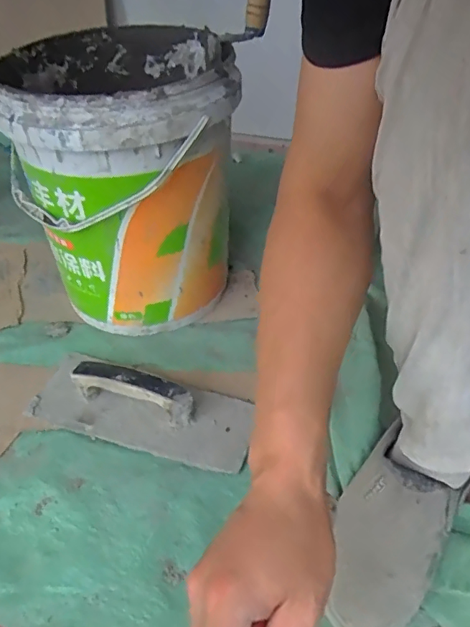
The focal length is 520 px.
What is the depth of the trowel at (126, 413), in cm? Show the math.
Edge pixels: (47, 383), (249, 442)
Real span ≈ 26.7 cm
Span in pixels = √((249 − 47)² + (442 − 383)²) = 210 px
Distance = focal length × real span / span in pixels = 520 × 26.7 / 210 = 66.1 cm
